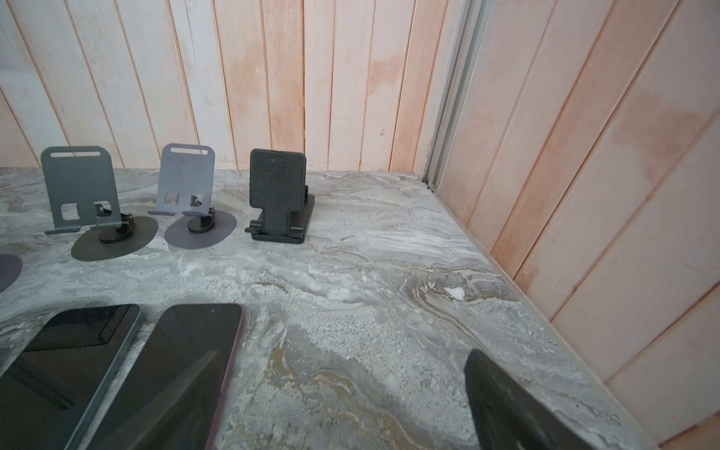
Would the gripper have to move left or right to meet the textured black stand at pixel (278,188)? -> Left
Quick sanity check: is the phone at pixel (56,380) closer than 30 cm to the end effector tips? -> Yes
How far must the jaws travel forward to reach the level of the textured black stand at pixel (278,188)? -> Approx. 23.8 cm
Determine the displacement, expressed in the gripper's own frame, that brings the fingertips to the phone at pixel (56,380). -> Left by 21.4 cm, down by 9.3 cm, forward by 5.2 cm
